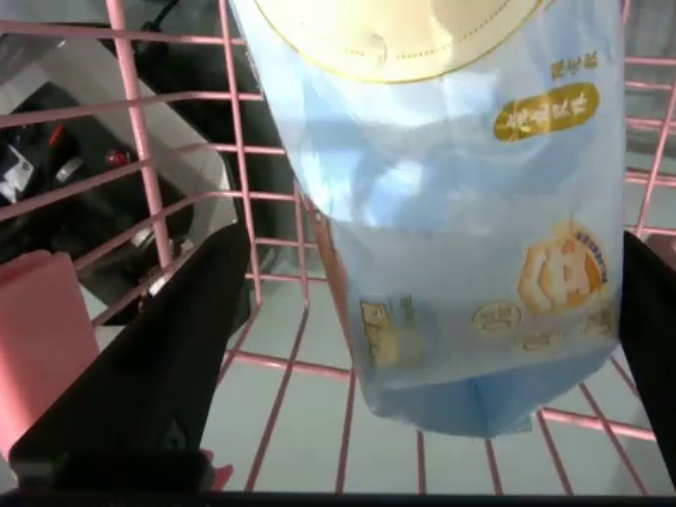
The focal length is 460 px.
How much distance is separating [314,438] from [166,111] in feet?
2.672

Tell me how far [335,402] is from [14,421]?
37.60 inches

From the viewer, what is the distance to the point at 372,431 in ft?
3.451

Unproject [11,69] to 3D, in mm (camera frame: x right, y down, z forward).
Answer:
(-455, -258, 688)

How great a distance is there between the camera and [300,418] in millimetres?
1093

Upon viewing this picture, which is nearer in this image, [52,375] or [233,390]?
[52,375]

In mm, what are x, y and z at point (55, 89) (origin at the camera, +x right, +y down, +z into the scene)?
(-392, -229, 678)

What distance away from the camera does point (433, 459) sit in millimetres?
1044

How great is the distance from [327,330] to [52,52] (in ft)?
2.104

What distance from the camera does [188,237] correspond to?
0.743 metres

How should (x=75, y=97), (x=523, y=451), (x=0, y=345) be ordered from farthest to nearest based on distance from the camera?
(x=523, y=451), (x=75, y=97), (x=0, y=345)

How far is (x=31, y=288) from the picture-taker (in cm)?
13.4

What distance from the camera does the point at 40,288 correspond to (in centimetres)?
13.7

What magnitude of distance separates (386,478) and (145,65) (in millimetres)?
1002

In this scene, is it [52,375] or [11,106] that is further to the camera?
[11,106]

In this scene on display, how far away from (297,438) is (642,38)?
1062 mm

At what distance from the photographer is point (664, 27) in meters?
0.617

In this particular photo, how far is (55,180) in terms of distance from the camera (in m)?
0.769

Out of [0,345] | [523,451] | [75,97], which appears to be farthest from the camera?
[523,451]

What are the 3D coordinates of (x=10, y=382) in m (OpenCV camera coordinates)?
(-0.087, 0.035, 0.131)

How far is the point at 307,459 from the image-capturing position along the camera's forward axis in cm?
115.4

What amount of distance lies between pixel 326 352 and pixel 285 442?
1.042 ft

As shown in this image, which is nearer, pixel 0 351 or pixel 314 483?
pixel 0 351
